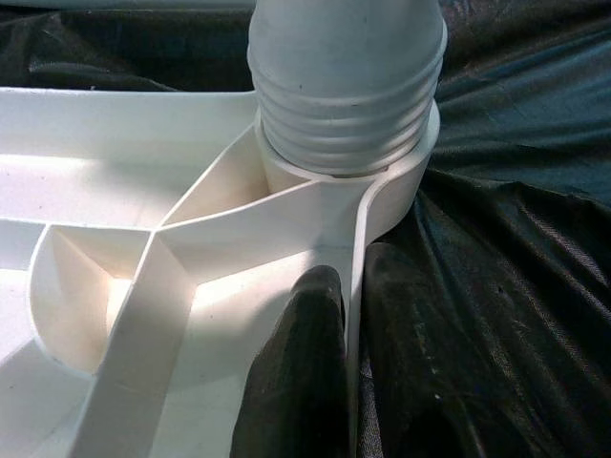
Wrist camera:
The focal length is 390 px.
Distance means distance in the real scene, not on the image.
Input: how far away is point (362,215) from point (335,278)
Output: Roughly 0.023 m
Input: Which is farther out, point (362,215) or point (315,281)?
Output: Point (362,215)
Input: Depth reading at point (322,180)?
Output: Roughly 0.112 m
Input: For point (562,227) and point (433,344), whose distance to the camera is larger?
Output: Point (562,227)
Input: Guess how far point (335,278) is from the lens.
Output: Roughly 0.090 m
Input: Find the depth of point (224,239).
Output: Roughly 0.129 m
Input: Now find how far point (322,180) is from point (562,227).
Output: Roughly 0.090 m
